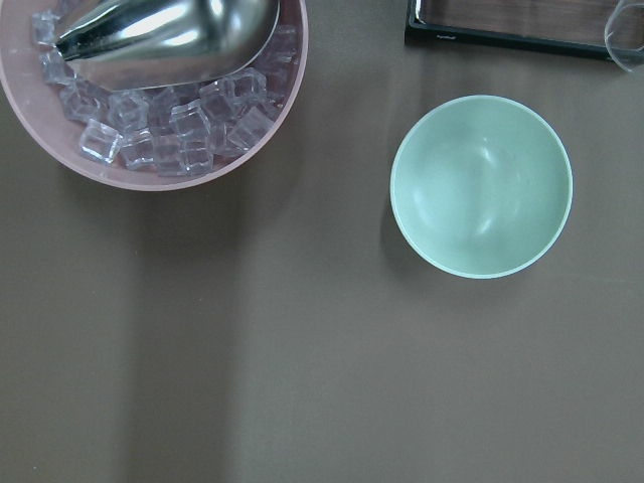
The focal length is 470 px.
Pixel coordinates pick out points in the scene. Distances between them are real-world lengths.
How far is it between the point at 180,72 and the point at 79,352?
9.78 inches

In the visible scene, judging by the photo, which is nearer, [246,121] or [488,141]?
[246,121]

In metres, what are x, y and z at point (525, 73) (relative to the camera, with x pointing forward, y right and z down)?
(0.401, 0.174, -0.143)

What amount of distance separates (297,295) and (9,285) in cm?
24.2

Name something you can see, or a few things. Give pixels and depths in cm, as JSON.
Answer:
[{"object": "green bowl", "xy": [481, 186], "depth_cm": 39.2}]

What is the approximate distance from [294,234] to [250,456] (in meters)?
0.193

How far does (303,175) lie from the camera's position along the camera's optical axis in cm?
39.6

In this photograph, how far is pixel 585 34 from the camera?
39.6cm

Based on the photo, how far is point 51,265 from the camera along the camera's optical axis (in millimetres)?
390

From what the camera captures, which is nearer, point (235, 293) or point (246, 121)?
point (246, 121)

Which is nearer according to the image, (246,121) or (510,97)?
(246,121)

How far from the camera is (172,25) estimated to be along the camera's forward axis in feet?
0.929

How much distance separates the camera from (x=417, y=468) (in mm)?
402

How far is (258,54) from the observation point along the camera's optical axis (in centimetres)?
30.7

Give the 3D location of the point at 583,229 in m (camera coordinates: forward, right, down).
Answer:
(0.403, 0.225, -0.009)

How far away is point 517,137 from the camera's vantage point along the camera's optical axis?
365mm

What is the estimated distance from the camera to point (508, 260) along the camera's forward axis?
35.9 cm

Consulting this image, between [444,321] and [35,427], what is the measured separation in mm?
359
